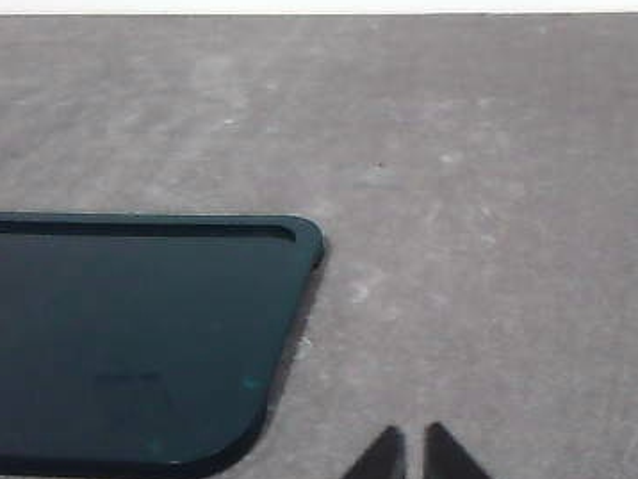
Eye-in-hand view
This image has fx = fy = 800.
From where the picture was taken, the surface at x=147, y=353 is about 33.1 centimetres away.
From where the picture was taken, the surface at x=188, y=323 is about 34.6 centimetres away.
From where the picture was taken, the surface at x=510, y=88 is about 54.0 centimetres away.
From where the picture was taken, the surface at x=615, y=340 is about 31.0 centimetres away.
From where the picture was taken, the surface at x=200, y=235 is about 40.8 centimetres away.
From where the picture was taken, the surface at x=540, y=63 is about 57.5 centimetres away.
